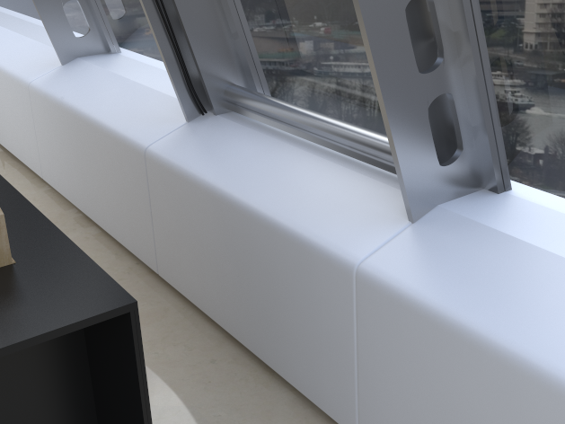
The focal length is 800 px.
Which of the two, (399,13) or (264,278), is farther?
(264,278)

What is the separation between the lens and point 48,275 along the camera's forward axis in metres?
1.74

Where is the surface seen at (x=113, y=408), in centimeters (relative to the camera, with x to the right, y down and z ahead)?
(-40, 46, 189)

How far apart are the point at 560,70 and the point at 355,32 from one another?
2.59 ft

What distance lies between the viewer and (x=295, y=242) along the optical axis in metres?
2.43

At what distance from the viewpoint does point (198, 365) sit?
115 inches

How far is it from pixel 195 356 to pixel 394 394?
100cm

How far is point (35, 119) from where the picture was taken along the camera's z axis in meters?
4.47

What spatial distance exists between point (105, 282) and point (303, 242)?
0.83 metres

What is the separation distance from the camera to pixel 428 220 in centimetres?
227

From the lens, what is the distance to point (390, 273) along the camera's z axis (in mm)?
2131

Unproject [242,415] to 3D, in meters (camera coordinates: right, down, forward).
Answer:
(-0.13, 0.66, 2.65)

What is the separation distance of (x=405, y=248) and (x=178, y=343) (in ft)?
3.94

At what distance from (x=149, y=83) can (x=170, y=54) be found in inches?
28.6

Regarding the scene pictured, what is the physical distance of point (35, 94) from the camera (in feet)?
14.3

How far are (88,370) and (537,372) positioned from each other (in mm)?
1055

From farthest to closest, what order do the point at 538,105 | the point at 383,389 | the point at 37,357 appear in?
the point at 383,389, the point at 538,105, the point at 37,357

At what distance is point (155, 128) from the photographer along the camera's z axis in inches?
133

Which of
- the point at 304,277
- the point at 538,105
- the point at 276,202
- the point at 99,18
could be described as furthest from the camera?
the point at 99,18

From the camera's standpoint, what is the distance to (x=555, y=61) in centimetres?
194

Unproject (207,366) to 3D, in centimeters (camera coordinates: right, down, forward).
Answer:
(-27, 56, 291)

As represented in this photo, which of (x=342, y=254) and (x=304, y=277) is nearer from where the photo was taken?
(x=342, y=254)
